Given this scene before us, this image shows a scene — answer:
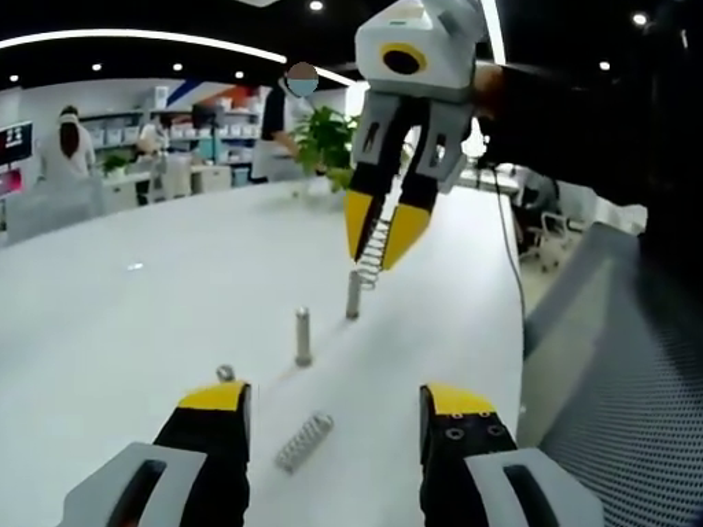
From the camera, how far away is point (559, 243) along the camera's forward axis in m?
3.05

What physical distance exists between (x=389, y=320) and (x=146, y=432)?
11.06 inches

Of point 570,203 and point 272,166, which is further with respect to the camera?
point 570,203

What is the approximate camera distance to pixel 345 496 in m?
0.14

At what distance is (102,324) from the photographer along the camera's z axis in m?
0.26

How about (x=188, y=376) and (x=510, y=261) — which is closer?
(x=188, y=376)

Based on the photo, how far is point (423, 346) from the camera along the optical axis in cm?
29.4

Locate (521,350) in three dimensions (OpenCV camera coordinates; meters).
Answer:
(0.194, 0.101, 0.281)

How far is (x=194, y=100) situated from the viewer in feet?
12.43

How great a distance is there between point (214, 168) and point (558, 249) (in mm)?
4227

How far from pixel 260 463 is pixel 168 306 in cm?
25.4

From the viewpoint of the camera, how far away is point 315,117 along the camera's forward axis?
854 mm

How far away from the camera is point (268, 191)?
1220 mm

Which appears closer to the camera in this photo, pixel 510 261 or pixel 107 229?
pixel 510 261

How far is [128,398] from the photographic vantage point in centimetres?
17.6

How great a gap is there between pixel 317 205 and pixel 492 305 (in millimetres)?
694

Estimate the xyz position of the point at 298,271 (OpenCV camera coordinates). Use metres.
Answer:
(-0.084, 0.012, 0.458)

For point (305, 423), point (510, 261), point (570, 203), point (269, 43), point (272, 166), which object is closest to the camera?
point (305, 423)

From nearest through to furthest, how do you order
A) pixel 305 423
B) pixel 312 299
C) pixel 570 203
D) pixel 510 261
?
1. pixel 305 423
2. pixel 312 299
3. pixel 510 261
4. pixel 570 203

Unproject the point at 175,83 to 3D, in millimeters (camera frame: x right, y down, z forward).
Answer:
(-2871, -2927, 3418)

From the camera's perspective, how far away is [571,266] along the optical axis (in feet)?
0.95

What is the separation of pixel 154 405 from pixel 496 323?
38.3cm

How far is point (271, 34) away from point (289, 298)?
15.075 feet
